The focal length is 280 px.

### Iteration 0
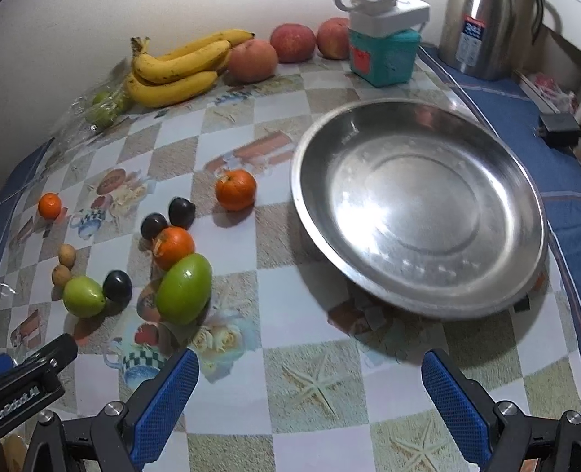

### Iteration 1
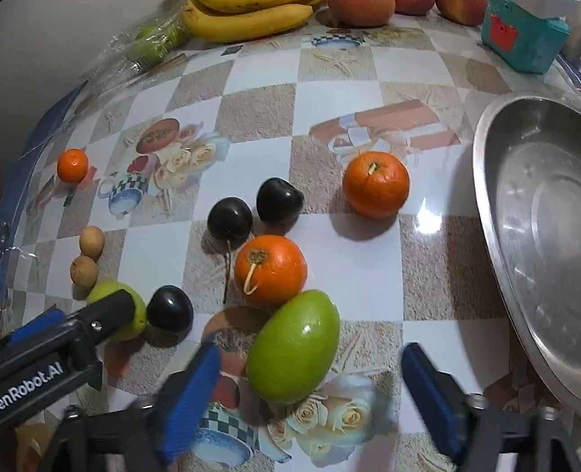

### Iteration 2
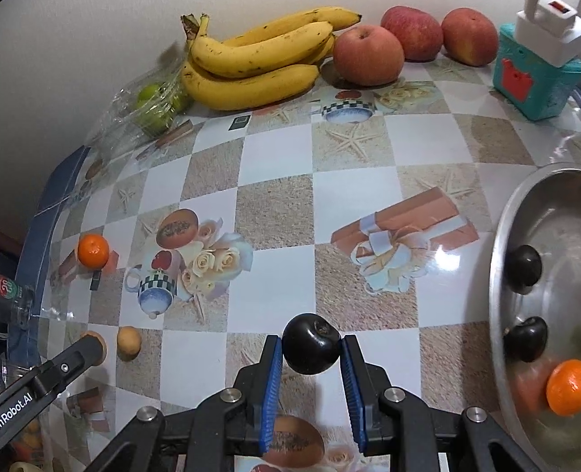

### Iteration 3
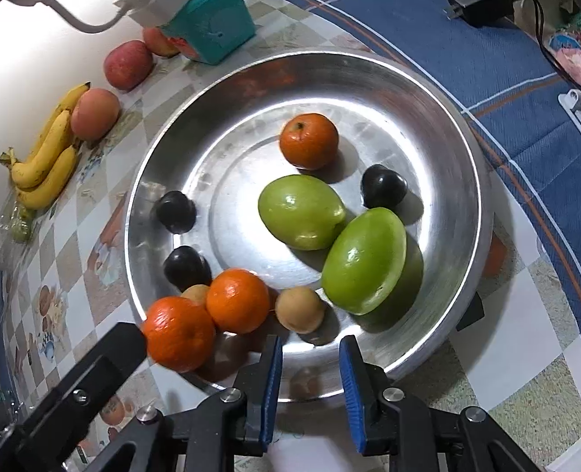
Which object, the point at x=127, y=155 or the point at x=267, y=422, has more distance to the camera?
The point at x=127, y=155

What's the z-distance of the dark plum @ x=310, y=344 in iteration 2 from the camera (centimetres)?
~10.6 cm

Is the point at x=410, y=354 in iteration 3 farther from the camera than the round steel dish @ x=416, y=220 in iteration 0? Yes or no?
No

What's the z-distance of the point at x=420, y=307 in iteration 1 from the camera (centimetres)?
~13.0 cm

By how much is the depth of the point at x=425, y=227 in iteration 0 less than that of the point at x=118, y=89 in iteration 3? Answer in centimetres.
8.0 cm

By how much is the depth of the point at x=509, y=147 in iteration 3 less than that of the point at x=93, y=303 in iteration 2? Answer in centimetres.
11.3 cm

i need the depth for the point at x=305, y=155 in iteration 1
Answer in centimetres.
~17.8 cm

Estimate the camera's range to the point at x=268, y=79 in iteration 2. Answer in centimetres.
~25.5 cm

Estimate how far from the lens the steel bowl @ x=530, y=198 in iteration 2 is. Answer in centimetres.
~13.2 cm

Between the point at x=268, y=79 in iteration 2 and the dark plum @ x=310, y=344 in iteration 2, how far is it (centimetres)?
~25.9 cm

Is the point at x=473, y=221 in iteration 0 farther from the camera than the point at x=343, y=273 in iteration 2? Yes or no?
Yes

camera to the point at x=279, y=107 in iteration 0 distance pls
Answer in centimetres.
~31.5 cm

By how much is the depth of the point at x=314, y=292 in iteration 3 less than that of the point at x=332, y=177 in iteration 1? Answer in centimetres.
2.7 cm

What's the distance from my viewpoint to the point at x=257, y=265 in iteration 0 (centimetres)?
~21.5 cm

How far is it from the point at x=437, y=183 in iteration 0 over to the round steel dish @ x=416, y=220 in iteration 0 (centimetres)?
~5.3 cm

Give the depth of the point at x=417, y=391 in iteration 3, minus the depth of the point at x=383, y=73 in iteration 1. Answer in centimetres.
-7.4 cm

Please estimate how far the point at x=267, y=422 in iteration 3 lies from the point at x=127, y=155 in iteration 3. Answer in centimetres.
~28.8 cm

